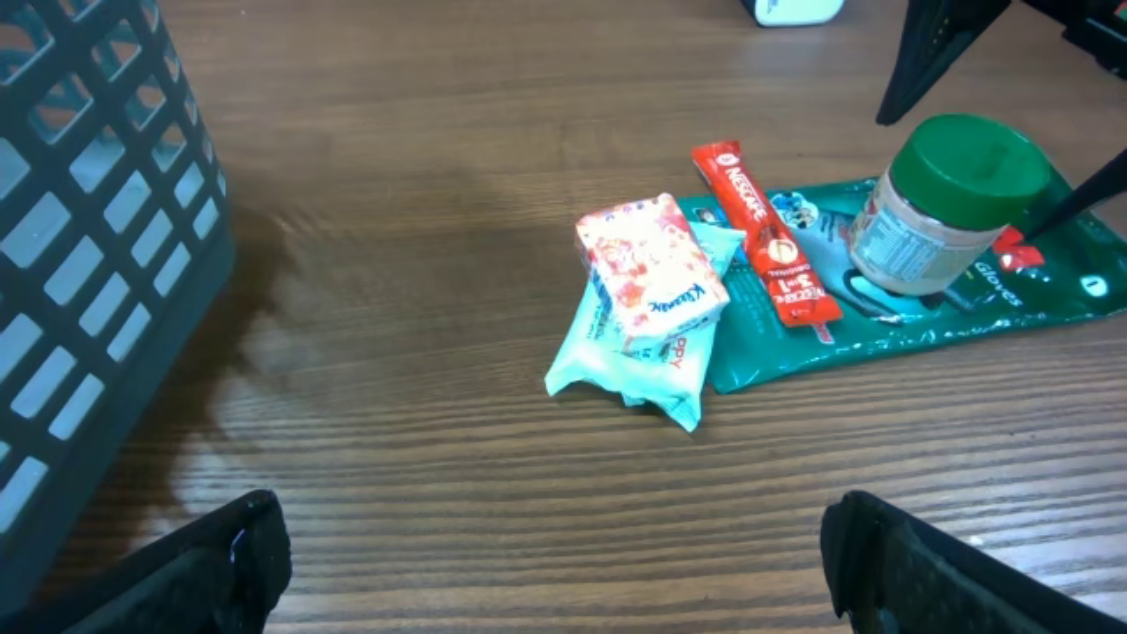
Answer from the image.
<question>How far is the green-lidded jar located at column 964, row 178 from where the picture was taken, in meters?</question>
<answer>0.28 m</answer>
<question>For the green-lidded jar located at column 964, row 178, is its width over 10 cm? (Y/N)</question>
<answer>N</answer>
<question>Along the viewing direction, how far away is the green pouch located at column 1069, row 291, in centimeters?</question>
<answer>35 cm</answer>
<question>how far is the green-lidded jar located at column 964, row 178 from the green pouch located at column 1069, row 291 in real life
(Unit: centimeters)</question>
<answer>14 cm</answer>
